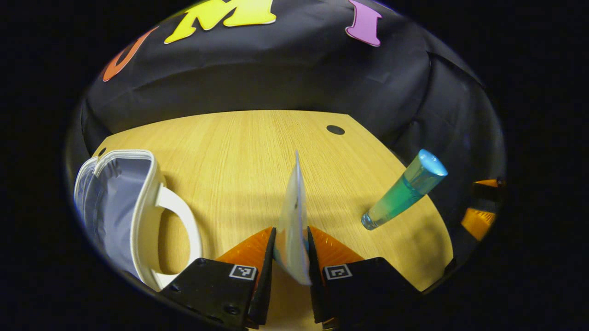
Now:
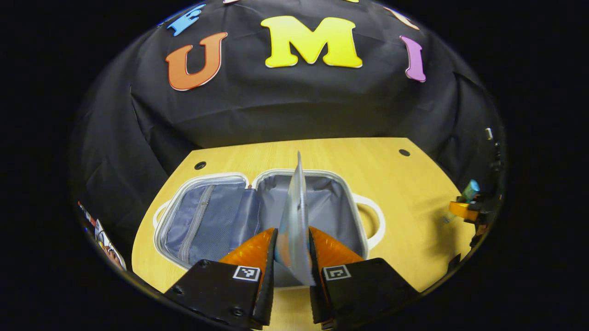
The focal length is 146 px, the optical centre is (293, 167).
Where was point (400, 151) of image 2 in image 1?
[329, 127]
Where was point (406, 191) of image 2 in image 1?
[309, 195]
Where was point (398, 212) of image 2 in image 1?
hidden
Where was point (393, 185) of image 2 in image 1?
[282, 180]
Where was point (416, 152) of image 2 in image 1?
[356, 131]
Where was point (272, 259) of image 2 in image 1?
on the gripper
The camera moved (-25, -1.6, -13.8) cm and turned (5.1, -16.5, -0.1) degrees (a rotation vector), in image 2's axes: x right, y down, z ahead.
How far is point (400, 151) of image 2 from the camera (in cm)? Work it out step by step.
In image 1: (329, 127)
Lens distortion: too large to triangulate
Depth by eye ≈ 49.6 cm
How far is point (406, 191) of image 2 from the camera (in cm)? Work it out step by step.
In image 1: (309, 195)
Lens distortion: too large to triangulate
Depth by eye ≈ 33.5 cm
